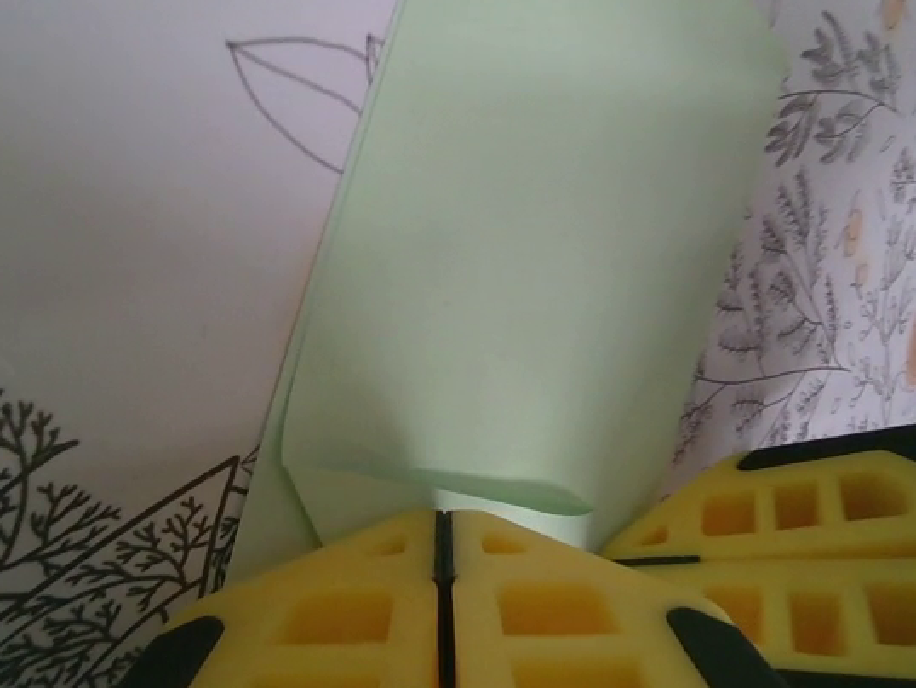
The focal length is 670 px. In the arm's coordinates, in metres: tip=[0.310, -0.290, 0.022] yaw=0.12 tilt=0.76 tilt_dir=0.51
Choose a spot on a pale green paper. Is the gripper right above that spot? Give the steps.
Pale green paper: pixel (533, 229)
Where the gripper would land: (418, 524)
Offset right in the image ≈ 0.022 m
Offset up in the image ≈ 0.042 m
Image right, in the arm's axes = (cos(yaw), sin(yaw)) = (cos(0.12), sin(0.12)) = (0.993, 0.120)
Image up, in the arm's axes = (-sin(yaw), cos(yaw)) = (-0.120, 0.993)
Move = offset right × image right + offset up × image up = 0.022 × (0.993, 0.120) + 0.042 × (-0.120, 0.993) = (0.017, 0.044) m
Goal = tip + move = (0.310, -0.290) + (0.017, 0.044) = (0.327, -0.246) m
Distance to move = √(0.017² + 0.044²) = 0.047 m
Lined up (within 0.02 m)? 0.047 ≥ 0.02, so no
